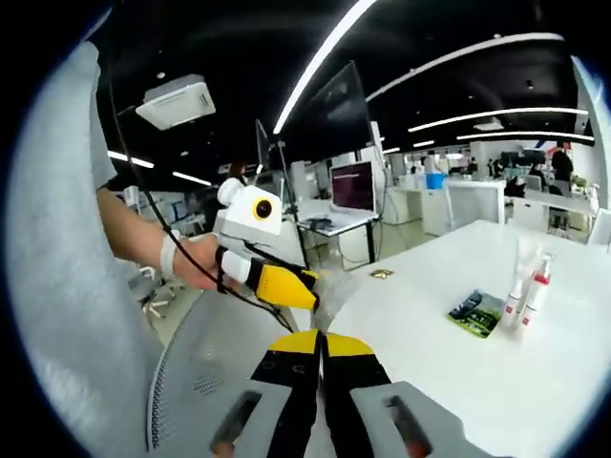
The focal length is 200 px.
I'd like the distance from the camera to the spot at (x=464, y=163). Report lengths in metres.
4.150 metres
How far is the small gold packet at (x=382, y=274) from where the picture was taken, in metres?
0.611 metres
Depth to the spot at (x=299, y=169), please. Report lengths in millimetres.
5307 millimetres
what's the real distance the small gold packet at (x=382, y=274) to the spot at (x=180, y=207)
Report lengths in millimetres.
5384 millimetres
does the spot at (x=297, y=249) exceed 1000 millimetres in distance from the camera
Yes
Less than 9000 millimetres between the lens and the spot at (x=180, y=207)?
Yes
